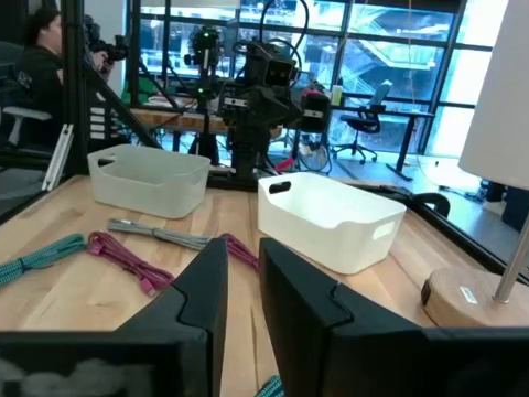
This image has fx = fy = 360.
Ignoring left-right and up-down, how far ahead of the fingers along the approach axis is the small white bin at column 339, row 240?
[1] 46.6 inches
[2] 24.1 inches
[3] 12.5 inches
[3]
To center the gripper on the small white bin at column 339, row 240, go left or right?
[1] left
[2] right
[2]
